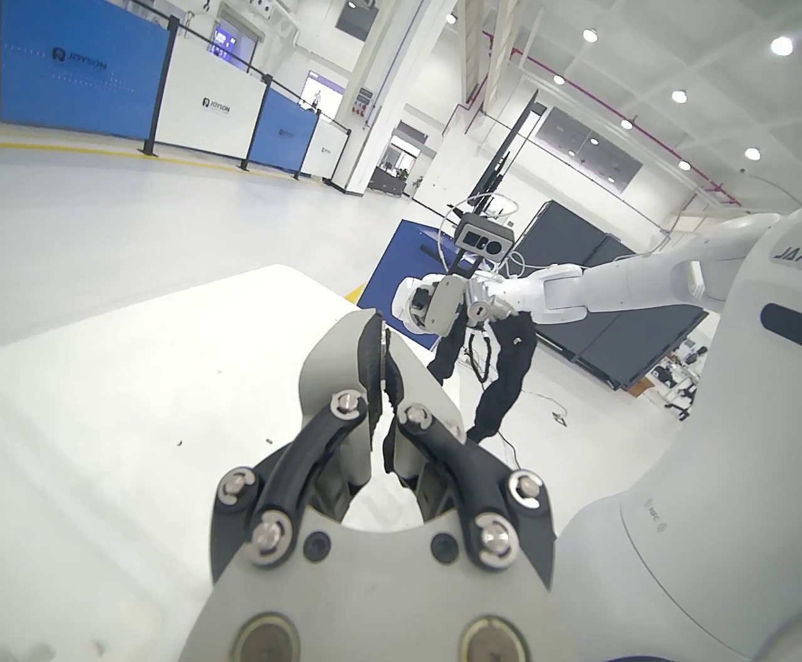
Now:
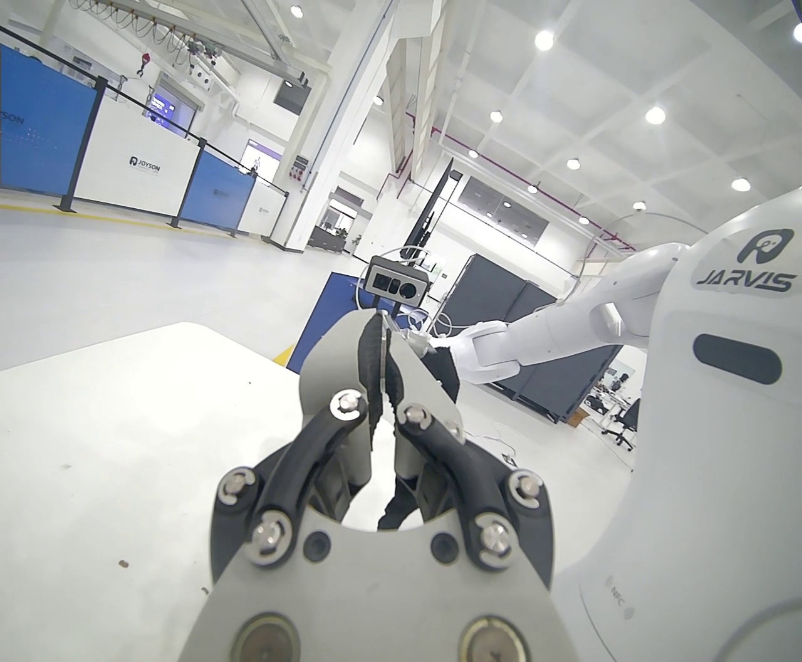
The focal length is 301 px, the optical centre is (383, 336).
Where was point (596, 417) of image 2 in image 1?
[662, 389]
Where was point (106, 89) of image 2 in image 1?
[178, 28]
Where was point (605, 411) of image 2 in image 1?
[673, 384]
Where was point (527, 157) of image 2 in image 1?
[625, 85]
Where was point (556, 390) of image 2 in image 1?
[621, 357]
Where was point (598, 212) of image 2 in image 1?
[702, 157]
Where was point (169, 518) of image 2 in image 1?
[293, 416]
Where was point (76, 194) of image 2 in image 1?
[157, 138]
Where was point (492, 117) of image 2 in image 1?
[585, 36]
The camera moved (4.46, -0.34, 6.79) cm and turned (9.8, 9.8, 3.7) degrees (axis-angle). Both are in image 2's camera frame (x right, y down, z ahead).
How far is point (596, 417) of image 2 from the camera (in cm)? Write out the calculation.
Same point in image 1: (662, 389)
Lens distortion: too large to triangulate
Depth by eye: about 552.0 cm
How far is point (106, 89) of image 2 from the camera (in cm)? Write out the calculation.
Same point in image 1: (178, 28)
Lens distortion: too large to triangulate
Depth by eye: about 229.9 cm
